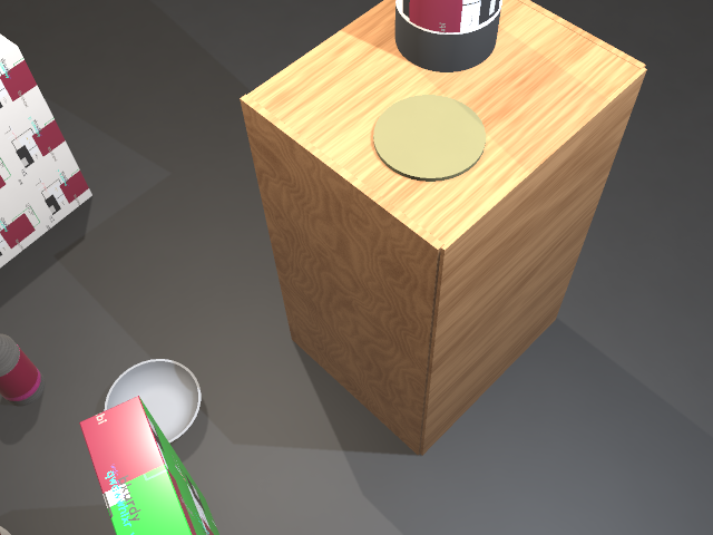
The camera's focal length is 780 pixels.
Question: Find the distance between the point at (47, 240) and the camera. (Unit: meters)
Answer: Approximately 1.11 m

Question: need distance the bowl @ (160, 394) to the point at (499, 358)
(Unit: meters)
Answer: Approximately 0.41 m

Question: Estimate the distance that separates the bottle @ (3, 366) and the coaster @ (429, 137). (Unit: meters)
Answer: Approximately 0.58 m

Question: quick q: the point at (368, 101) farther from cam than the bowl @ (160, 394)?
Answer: No

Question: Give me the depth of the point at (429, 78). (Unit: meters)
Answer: Approximately 0.66 m

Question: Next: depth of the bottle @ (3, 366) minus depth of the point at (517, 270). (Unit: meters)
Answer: Approximately 0.16 m

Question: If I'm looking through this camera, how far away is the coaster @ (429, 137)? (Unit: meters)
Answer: Approximately 0.62 m

